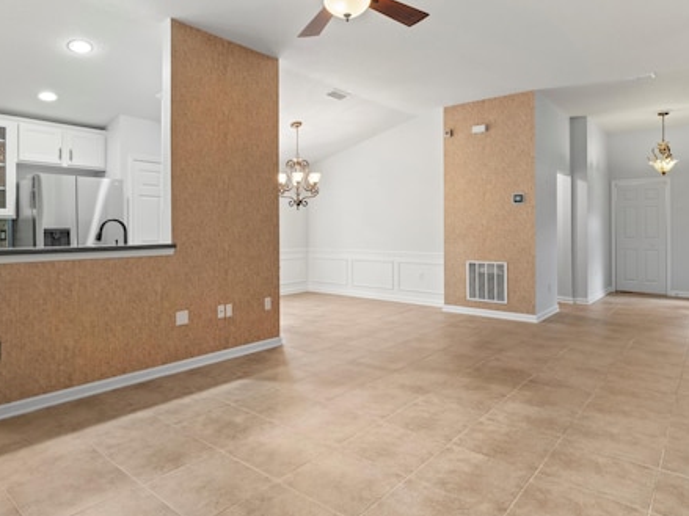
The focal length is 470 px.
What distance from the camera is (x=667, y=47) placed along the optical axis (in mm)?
4534

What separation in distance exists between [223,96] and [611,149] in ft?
26.1

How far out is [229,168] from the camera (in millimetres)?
4117

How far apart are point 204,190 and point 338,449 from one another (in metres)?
2.41

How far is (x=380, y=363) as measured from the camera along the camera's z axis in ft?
13.8

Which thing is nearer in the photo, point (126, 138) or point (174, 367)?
point (174, 367)

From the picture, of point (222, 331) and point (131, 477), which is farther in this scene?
point (222, 331)

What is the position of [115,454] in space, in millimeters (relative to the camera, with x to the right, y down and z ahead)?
(-1211, 1030, 2425)

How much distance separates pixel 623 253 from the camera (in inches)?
362

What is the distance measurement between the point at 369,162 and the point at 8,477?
22.3 feet

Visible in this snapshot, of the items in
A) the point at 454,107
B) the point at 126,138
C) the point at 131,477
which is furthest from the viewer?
the point at 454,107

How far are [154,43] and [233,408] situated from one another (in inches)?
124

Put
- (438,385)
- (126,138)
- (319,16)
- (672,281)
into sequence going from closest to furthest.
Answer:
1. (319,16)
2. (438,385)
3. (126,138)
4. (672,281)

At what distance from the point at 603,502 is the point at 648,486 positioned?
31 cm

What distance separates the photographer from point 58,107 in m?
4.74

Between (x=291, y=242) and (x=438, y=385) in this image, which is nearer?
(x=438, y=385)

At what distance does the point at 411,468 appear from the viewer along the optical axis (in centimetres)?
239

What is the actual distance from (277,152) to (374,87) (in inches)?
70.8

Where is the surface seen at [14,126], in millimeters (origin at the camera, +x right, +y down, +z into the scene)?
(-3536, -1413, 4674)

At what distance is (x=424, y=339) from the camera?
513cm

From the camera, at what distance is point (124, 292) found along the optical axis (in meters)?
3.45

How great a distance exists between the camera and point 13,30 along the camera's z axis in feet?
11.1

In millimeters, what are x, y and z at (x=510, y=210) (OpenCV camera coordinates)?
(2113, -618, 6193)
